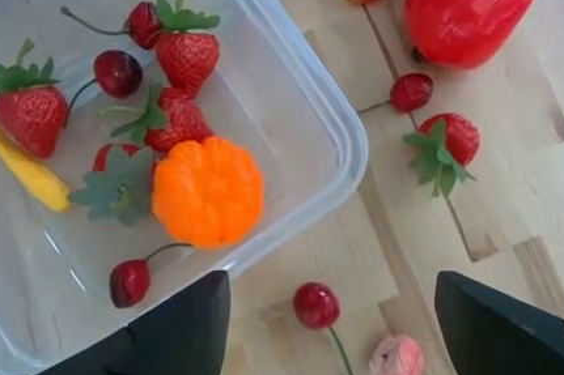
<question>Which side edge of the image is the loose cherry at <313, 303> not nearer to than the strawberry at <449, 144>, right or left?</question>
<answer>right</answer>
<question>When the wrist drifts left in the image from above the red pepper at <470, 16>, is it going away from or toward the loose cherry at <313, 303>?</question>
<answer>toward</answer>
<question>If the photo were rotated 90 degrees clockwise, which would be further right: the red pepper at <470, 16> or the strawberry at <449, 144>?</question>
<answer>the red pepper</answer>
